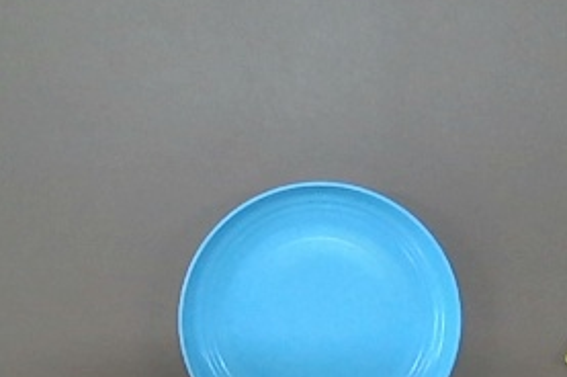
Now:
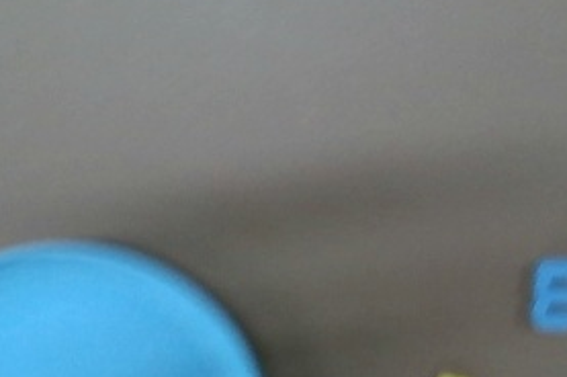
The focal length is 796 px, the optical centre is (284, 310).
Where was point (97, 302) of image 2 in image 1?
[354, 234]
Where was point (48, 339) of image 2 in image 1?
[312, 255]
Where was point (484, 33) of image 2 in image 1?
out of view
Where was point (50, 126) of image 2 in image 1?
[349, 107]
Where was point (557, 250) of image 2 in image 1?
out of view
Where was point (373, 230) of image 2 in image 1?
[554, 218]
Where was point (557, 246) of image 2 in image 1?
out of view
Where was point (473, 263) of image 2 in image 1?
out of view
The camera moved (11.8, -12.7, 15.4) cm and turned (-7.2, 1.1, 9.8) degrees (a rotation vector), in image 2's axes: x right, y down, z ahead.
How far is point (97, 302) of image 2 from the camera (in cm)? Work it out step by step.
Match in image 1: (354, 234)
Lens distortion: small
Corrected for the turn = (354, 234) rotated by (7.2, -1.1, -9.8) degrees = (317, 122)
Disparity in x = 317 - 97 = 220 px
Pixels from centre = 317 - 284 = 33 px
Depth = (focal length · move right - pixels from centre · move ahead) / disparity = (796 · 11.8 - 33 · 15.4) / 220 = (9392.8 - 508.2) / 220 = 8884.6 / 220 = 40.4 cm
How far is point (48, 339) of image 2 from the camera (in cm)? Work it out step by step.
Match in image 1: (312, 255)
Lens distortion: small
Corrected for the turn = (312, 255) rotated by (7.2, -1.1, -9.8) degrees = (279, 151)
Disparity in x = 279 - 48 = 231 px
Pixels from centre = 279 - 284 = -5 px
Depth = (focal length · move right - pixels from centre · move ahead) / disparity = (796 · 11.8 - (-5) · 15.4) / 231 = (9392.8 - (-77)) / 231 = 9469.8 / 231 = 41.0 cm
